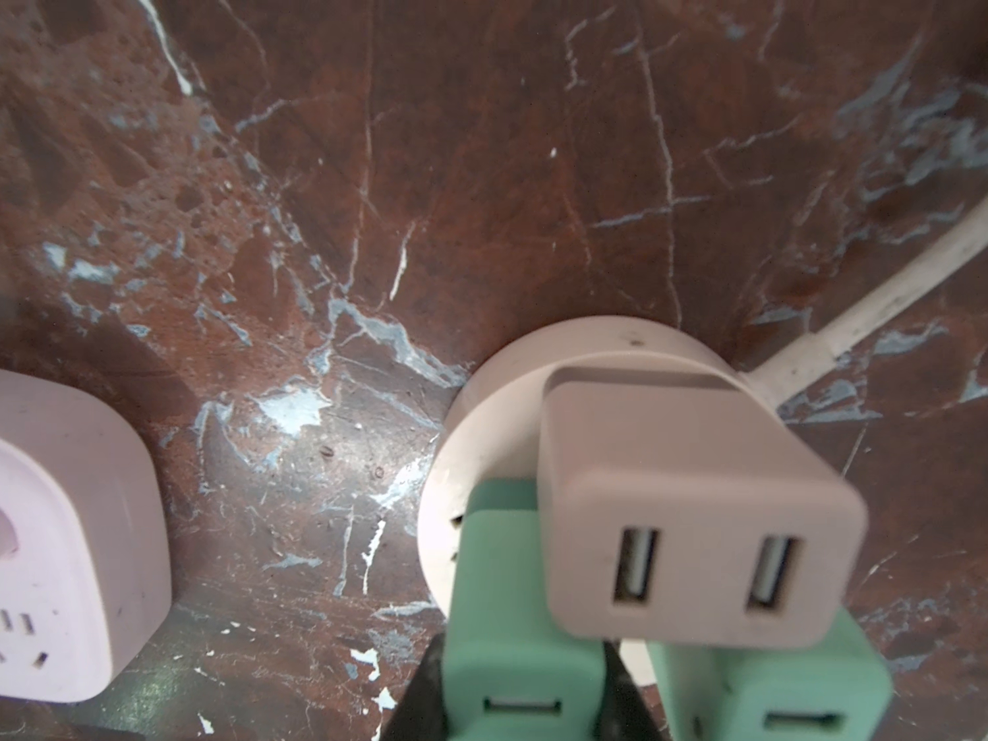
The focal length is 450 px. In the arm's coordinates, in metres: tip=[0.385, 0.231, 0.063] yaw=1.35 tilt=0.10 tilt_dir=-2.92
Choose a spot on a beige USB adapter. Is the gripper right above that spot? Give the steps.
Beige USB adapter: pixel (687, 520)
Going straight down, the gripper lands at: (509, 653)
Error right in the picture ≈ 0.023 m
Error up in the picture ≈ 0.047 m
Picture right, in the arm's axes = (cos(yaw), sin(yaw)) = (cos(1.35), sin(1.35)) = (0.219, 0.976)
Picture up, in the arm's axes = (-sin(yaw), cos(yaw)) = (-0.976, 0.219)
Move = error right · picture right + error up · picture up = 0.023 · (0.219, 0.976) + 0.047 · (-0.976, 0.219) = (-0.041, 0.033) m
Goal = tip + move = (0.385, 0.231) + (-0.041, 0.033) = (0.344, 0.264) m
Distance to move = √((-0.041)² + 0.033²) = 0.053 m
Lined up (within 0.02 m)? 0.053 ≥ 0.02, so no
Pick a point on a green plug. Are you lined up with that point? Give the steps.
Green plug: pixel (521, 656)
Going straight down, the gripper lands at: (509, 653)
Error right in the picture ≈ 0.002 m
Error up in the picture ≈ 0.023 m
Picture right, in the arm's axes = (cos(yaw), sin(yaw)) = (cos(1.35), sin(1.35)) = (0.219, 0.976)
Picture up, in the arm's axes = (-sin(yaw), cos(yaw)) = (-0.976, 0.219)
Move = error right · picture right + error up · picture up = 0.002 · (0.219, 0.976) + 0.023 · (-0.976, 0.219) = (-0.022, 0.007) m
Goal = tip + move = (0.385, 0.231) + (-0.022, 0.007) = (0.363, 0.238) m
Distance to move = √((-0.022)² + 0.007²) = 0.023 m
Lined up (within 0.02 m)? 0.023 ≥ 0.02, so no
